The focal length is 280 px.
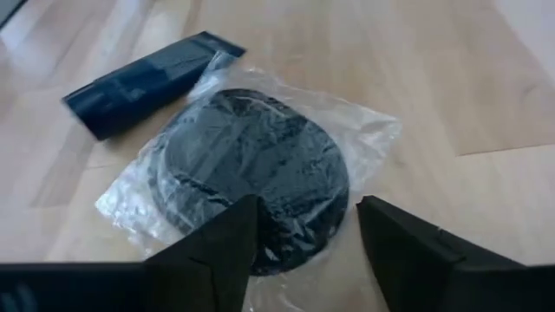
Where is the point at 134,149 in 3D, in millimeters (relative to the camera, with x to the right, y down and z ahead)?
(-74, -5, 144)

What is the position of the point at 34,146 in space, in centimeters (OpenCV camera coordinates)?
(-14.4, -0.7, 16.5)

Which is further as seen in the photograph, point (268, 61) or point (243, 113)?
point (268, 61)

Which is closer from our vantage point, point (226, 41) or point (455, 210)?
point (455, 210)

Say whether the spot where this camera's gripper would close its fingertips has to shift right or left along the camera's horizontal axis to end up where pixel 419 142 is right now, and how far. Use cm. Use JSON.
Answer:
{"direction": "right", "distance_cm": 4.5}

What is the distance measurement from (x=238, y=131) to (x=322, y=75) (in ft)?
0.16

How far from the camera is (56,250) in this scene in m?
0.13

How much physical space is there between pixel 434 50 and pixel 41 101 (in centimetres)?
23.7

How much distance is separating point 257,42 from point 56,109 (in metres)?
0.13

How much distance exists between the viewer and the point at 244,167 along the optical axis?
0.12 m

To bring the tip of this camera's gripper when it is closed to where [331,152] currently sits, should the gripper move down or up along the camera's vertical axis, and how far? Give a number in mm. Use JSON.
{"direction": "up", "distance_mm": 21}

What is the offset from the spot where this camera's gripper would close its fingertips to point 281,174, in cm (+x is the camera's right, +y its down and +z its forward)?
(-0.9, -1.2, 0.5)

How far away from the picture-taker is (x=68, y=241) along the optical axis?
0.417ft

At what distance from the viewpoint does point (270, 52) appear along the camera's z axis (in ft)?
0.52

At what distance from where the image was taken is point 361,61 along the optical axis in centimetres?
13.8

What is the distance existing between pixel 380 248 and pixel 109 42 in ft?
0.73

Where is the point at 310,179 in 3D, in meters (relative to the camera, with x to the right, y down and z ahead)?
(0.013, 0.008, 0.110)

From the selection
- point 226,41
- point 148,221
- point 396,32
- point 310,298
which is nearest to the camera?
point 310,298

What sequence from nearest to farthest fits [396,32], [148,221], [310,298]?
[310,298]
[148,221]
[396,32]

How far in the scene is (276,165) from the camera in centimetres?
11.7

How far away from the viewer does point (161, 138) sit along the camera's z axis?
13.9 cm

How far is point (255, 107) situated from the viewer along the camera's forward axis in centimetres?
13.3

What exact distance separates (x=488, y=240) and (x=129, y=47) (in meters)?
0.22

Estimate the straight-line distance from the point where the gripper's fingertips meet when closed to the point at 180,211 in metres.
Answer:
0.05

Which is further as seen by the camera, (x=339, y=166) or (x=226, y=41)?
(x=226, y=41)

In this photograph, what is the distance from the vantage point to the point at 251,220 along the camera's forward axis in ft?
0.30

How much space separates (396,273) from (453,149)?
56 mm
